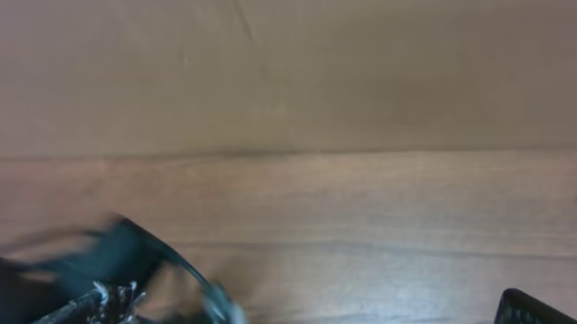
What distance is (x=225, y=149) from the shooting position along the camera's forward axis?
2.235 feet

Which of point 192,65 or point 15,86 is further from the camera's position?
point 15,86

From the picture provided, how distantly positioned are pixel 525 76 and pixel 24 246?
0.847 m

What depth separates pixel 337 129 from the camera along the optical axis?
1.919 feet

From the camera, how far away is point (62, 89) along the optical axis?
58.7cm

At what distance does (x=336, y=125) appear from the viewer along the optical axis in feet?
1.890

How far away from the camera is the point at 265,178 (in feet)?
2.121

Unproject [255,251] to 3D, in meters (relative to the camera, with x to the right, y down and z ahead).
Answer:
(-0.050, 0.139, 0.581)

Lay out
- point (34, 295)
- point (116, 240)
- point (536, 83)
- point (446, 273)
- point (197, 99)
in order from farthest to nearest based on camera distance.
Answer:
1. point (197, 99)
2. point (446, 273)
3. point (536, 83)
4. point (116, 240)
5. point (34, 295)

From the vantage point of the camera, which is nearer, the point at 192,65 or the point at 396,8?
the point at 396,8

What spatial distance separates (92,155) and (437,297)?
68.0 centimetres

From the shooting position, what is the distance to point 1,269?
27.1cm

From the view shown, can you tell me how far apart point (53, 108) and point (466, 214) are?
673 millimetres

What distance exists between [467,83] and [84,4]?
1.530 ft

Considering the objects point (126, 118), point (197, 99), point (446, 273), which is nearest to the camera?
point (446, 273)

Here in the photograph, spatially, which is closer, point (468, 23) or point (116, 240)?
point (116, 240)

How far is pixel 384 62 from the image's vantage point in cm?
45.2

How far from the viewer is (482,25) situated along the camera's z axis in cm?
38.7

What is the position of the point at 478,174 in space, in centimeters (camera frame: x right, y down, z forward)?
(29.5, 2.0, 55.3)

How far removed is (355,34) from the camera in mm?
425

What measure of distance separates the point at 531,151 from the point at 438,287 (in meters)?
0.265

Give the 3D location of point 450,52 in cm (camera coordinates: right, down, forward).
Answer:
(19.0, -12.9, 42.3)

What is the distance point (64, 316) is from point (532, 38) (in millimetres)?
473
